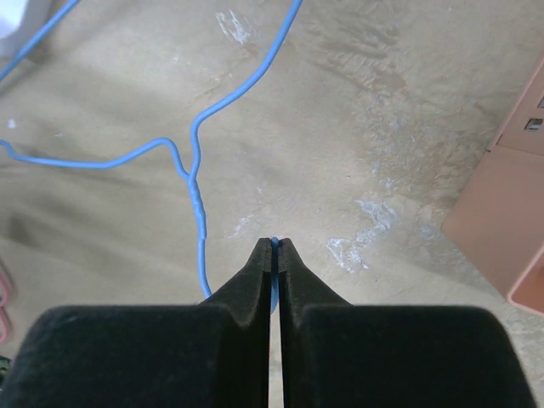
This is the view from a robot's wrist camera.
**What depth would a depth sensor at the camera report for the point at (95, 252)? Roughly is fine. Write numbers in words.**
two hundred seventy-six millimetres

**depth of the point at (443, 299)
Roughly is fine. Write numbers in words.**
two hundred fifty-nine millimetres

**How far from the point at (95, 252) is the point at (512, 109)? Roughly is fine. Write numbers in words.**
three hundred twenty-four millimetres

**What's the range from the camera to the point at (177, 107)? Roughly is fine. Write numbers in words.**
two hundred thirty-three millimetres

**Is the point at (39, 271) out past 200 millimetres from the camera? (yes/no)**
yes

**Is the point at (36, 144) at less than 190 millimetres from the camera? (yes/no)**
no

